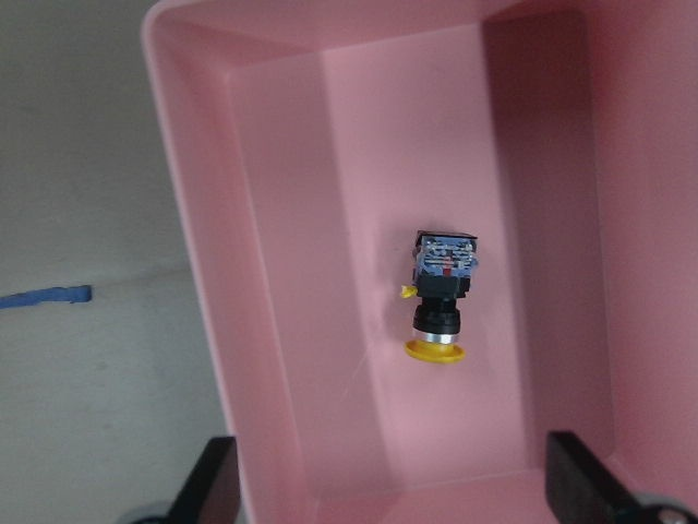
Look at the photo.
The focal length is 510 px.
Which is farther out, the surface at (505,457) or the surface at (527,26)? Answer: surface at (505,457)
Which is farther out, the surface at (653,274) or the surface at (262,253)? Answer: surface at (262,253)
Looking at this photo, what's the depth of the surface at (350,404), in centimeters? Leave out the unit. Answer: 34.7
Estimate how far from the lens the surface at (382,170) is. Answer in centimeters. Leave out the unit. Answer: 32.0
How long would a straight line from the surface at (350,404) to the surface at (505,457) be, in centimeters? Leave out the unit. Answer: 11.6
